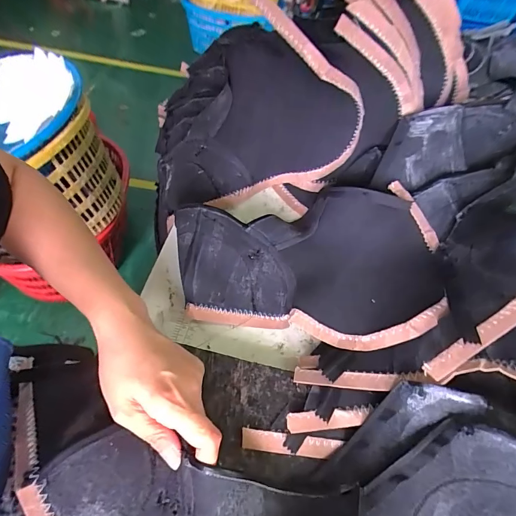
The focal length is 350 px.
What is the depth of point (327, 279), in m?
0.382
